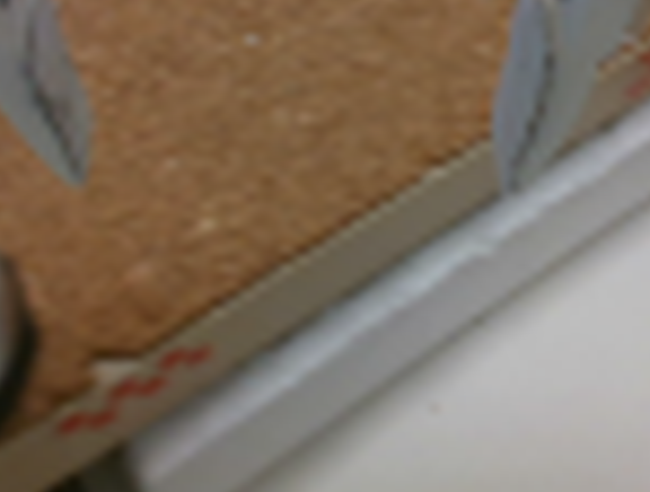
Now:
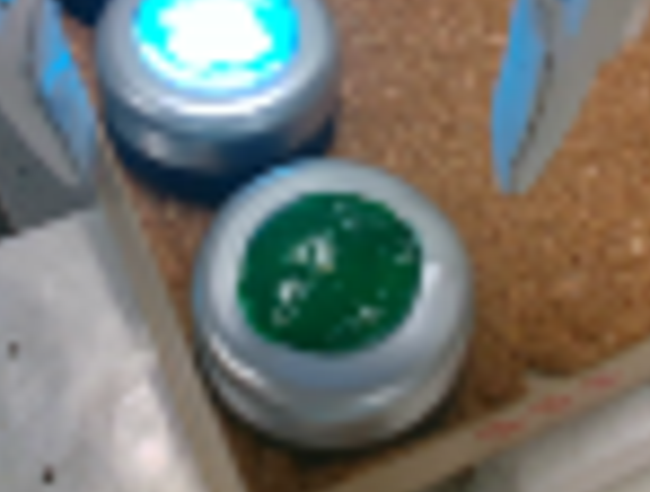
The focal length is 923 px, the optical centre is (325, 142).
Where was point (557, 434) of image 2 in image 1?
[175, 416]
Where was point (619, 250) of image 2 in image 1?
[189, 233]
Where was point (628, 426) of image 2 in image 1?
[246, 394]
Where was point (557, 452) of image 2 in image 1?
[177, 433]
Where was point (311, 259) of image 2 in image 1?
out of view
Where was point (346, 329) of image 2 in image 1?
out of view
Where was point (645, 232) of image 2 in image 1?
[215, 213]
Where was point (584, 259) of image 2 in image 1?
[155, 246]
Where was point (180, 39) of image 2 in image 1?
out of view
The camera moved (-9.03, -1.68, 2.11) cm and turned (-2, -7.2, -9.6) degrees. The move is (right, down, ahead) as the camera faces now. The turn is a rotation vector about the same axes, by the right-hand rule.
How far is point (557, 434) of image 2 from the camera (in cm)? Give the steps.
Same point in image 1: (175, 416)
Lens distortion: small
With the camera's turn undone = (175, 416) rotated by (2, 7.2, 9.6) degrees = (253, 359)
Disparity in x = 253 - 557 = -304 px
Pixels from centre = 253 - 325 = -72 px
Depth = (focal length · move right - pixels from centre · move ahead) / disparity = (923 · (-9.03) - (-72) · 2.11) / (-304) = (-8334.69 - (-151.92)) / (-304) = -8182.77 / (-304) = 26.9 cm
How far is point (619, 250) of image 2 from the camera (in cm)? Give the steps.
Same point in image 1: (189, 233)
Lens distortion: small
With the camera's turn undone = (189, 233) rotated by (2, 7.2, 9.6) degrees = (295, 186)
Disparity in x = 295 - 619 = -324 px
Pixels from centre = 295 - 325 = -30 px
Depth = (focal length · move right - pixels from centre · move ahead) / disparity = (923 · (-9.03) - (-30) · 2.11) / (-324) = (-8334.69 - (-63.3)) / (-324) = -8271.39 / (-324) = 25.5 cm
